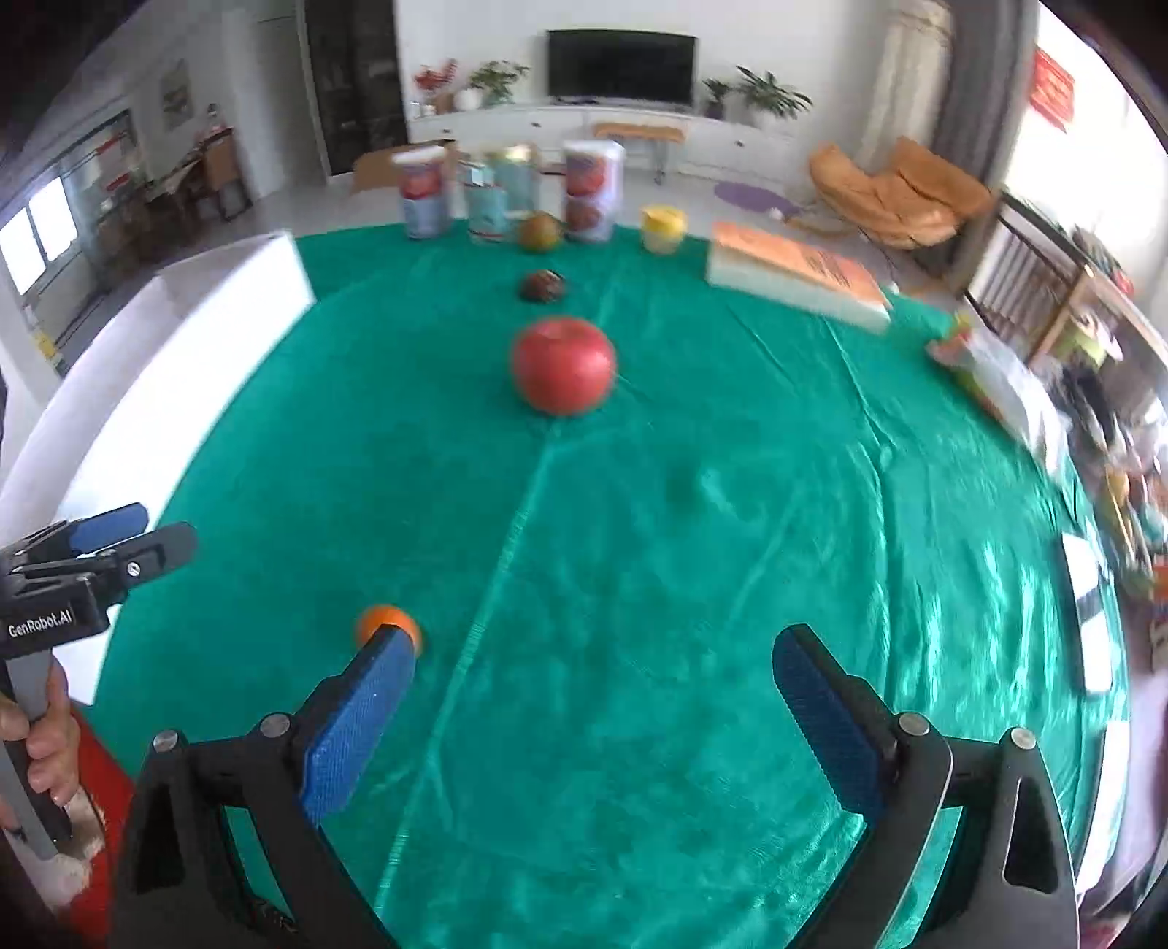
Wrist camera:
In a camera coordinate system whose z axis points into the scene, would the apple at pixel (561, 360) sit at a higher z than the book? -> no
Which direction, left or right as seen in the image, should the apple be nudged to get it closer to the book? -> right
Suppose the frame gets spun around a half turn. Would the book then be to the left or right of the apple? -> left
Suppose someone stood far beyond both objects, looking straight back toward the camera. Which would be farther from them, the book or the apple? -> the apple
